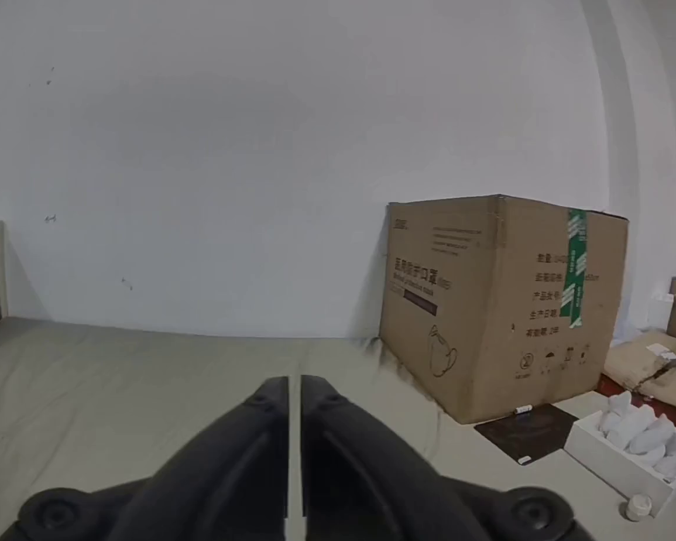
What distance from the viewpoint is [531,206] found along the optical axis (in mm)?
625

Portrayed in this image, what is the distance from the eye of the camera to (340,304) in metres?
1.21

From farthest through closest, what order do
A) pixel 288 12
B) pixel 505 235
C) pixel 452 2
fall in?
pixel 452 2, pixel 288 12, pixel 505 235

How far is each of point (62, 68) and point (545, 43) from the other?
2.23 m

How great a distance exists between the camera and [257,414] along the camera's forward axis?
0.280 feet

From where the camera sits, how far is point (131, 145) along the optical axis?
0.94m

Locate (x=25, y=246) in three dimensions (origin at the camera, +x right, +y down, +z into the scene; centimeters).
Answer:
(-118.7, -6.6, 88.3)

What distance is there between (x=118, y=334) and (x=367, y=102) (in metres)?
1.22

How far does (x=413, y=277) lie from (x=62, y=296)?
1.25m

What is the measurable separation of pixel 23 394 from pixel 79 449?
268 mm

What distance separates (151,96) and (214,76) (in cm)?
24.1

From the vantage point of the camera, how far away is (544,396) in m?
0.72

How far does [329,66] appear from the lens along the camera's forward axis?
1064 millimetres

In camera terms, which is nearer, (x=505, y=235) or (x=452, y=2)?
(x=505, y=235)

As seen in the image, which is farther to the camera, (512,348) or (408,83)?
(408,83)

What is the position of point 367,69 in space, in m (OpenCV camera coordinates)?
(0.130, -0.746, 1.095)

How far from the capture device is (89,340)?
33.88 inches

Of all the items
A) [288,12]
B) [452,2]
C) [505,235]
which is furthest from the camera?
[452,2]

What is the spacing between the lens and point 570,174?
55.30 inches

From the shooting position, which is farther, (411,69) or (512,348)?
(411,69)

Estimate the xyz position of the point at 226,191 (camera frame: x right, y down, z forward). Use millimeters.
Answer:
(-375, -265, 1055)

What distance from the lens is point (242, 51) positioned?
0.98m

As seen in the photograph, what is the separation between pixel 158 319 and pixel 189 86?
843mm
